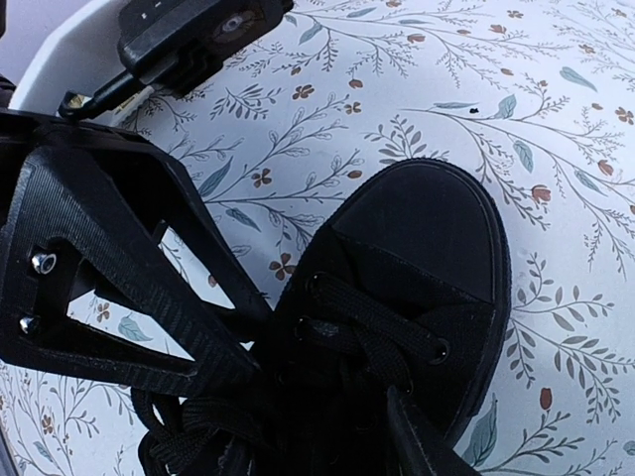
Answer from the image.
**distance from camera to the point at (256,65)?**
26.9 cm.

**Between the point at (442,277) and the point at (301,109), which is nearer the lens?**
The point at (442,277) is nearer the lens.

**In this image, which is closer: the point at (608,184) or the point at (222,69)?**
The point at (608,184) is closer.

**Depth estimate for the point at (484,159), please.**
Maybe 16.9 cm.

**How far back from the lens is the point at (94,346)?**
I'd estimate 7.9 cm.

